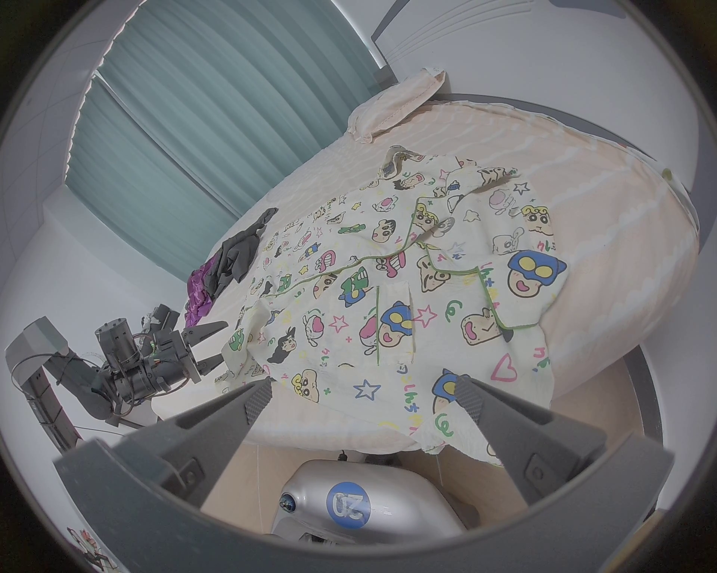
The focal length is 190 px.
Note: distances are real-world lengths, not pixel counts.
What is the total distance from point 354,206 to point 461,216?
22.5 centimetres

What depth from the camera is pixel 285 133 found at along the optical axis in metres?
1.200

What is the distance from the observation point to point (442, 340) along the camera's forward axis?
16.1cm

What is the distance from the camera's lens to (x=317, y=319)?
265 millimetres

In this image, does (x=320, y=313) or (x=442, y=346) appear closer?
(x=442, y=346)

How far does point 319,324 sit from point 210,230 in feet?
7.183

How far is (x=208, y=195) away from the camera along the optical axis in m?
1.439

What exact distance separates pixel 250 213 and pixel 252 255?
85.9 centimetres

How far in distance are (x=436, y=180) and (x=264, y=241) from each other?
21.98 inches

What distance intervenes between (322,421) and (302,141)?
5.697ft

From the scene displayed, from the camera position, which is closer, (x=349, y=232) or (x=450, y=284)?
(x=450, y=284)

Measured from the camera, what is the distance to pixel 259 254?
57.7cm

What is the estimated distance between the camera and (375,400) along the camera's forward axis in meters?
0.166

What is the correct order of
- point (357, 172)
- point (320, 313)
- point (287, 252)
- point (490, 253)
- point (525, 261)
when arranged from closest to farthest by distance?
point (525, 261)
point (490, 253)
point (320, 313)
point (287, 252)
point (357, 172)

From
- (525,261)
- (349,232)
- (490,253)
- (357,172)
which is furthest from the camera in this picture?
(357,172)

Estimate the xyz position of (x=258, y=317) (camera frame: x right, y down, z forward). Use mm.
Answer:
(-190, 58, 340)

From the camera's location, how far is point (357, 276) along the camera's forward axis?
258mm

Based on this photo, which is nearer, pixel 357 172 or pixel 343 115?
pixel 357 172

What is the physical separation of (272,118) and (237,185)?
2.201ft

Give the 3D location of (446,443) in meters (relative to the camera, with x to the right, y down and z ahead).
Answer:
(0.076, 0.135, 0.128)

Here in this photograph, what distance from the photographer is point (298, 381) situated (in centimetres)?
22.0

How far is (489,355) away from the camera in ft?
0.420

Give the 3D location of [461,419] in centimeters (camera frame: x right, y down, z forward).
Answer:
(8.4, 10.9, 12.7)
